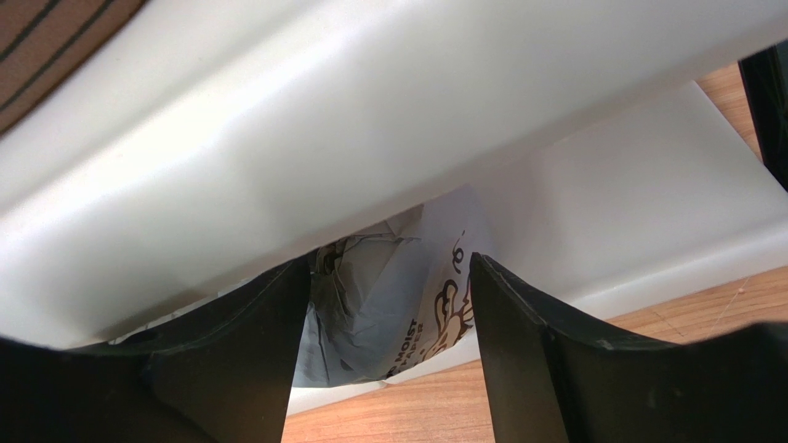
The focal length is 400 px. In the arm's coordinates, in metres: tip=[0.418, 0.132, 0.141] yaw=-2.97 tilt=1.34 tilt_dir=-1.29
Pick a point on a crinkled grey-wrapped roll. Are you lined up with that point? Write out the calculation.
Crinkled grey-wrapped roll: pixel (388, 314)
Going straight down, the gripper lands at: (387, 265)
Gap right in the image ≈ 0.004 m
Gap up in the image ≈ -0.019 m
Image right, in the arm's axes = (cos(yaw), sin(yaw)) = (cos(-2.97), sin(-2.97)) = (-0.985, -0.171)
Image up, in the arm's axes = (-sin(yaw), cos(yaw)) = (0.171, -0.985)
Move = gap right × image right + gap up × image up = 0.004 × (-0.985, -0.171) + (-0.019) × (0.171, -0.985) = (-0.007, 0.018) m
Target = tip + move = (0.418, 0.132) + (-0.007, 0.018) = (0.411, 0.150) m
Length of the move = √((-0.007)² + 0.018²) = 0.019 m
Lined up (within 0.02 m)? 0.019 < 0.02, so yes
